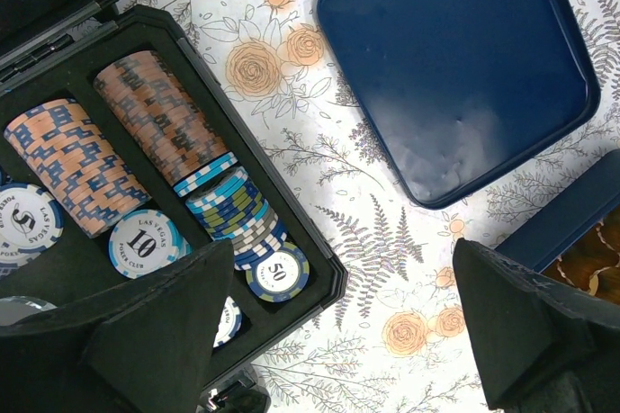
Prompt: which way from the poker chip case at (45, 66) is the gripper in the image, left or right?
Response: right

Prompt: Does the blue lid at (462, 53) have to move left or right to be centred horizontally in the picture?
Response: left

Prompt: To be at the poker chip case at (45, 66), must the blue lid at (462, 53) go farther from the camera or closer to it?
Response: closer

